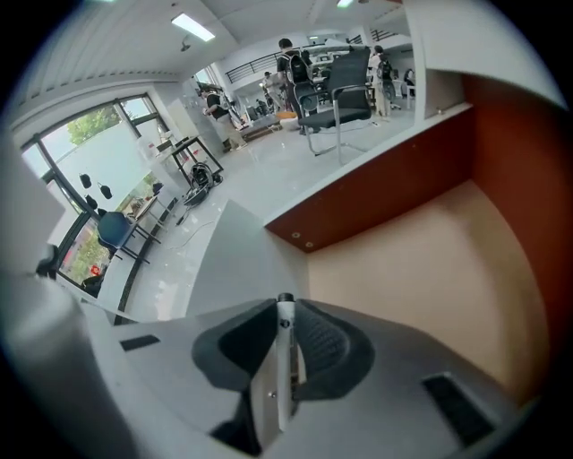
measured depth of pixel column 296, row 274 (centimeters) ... 19
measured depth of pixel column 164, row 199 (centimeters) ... 192
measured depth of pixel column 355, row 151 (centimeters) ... 124
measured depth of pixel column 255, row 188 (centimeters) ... 136
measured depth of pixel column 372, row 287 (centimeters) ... 13
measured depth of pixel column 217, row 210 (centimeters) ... 137
